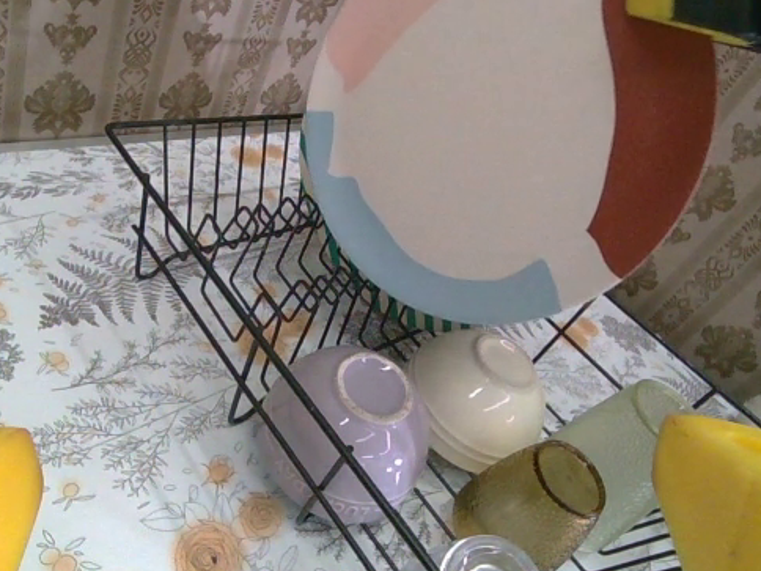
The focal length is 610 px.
### In this photo, is the amber cup near column 525, row 497 on the right or the left side of the gripper?
Right

### Which direction on screen, down or up, brings the amber cup near column 525, row 497 to the plate near column 508, row 109?
Up

### Hey, if someone wanted to slide the plate near column 508, row 109 so it lines up with the gripper, would they push it right or left in the photo?
Left

